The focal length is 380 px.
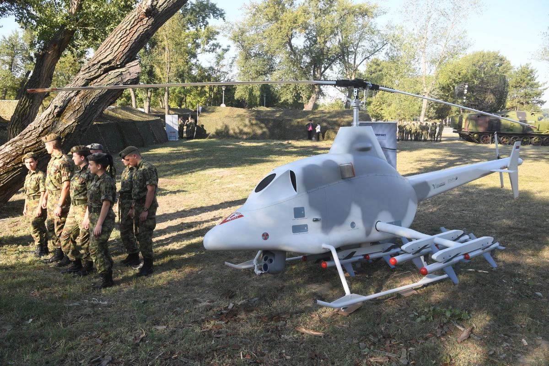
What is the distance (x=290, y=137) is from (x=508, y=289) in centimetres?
2666

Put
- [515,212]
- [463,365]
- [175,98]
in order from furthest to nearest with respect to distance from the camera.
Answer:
1. [175,98]
2. [515,212]
3. [463,365]

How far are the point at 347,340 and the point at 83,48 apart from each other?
15.1m

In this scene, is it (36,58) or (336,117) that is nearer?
(36,58)

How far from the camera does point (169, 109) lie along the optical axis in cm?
4991

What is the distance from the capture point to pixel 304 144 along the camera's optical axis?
26172 millimetres

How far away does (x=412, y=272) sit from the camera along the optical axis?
18.3 ft

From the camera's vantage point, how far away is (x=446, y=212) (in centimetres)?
876

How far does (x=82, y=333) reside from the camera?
396 centimetres

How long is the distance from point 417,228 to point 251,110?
26.9 metres

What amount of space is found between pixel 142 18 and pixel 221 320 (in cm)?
534

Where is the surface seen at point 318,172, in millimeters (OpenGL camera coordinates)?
(559, 136, -4840)

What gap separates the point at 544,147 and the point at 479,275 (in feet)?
76.7

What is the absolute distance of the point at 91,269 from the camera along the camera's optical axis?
5.48 metres

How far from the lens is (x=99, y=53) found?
671 cm

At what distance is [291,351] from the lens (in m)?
3.71

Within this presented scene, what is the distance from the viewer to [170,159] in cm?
1794

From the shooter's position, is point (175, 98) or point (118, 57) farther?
point (175, 98)

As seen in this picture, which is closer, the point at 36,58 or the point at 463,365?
the point at 463,365

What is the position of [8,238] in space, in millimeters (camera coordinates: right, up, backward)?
(-4848, -1013, -6969)

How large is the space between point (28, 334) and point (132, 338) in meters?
1.06

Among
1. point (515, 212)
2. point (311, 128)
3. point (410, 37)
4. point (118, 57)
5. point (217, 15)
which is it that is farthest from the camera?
point (217, 15)

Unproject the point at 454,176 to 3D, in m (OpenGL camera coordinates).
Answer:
(3.06, 0.11, -6.51)
